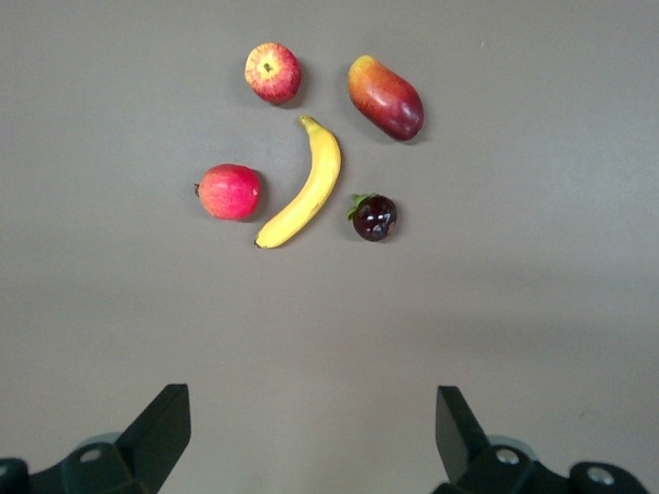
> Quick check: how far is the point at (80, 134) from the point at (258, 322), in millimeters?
381
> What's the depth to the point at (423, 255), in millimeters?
583
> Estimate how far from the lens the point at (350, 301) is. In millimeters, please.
603
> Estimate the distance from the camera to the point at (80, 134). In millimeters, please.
621
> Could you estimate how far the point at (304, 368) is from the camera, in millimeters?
623
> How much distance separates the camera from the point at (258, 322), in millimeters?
623
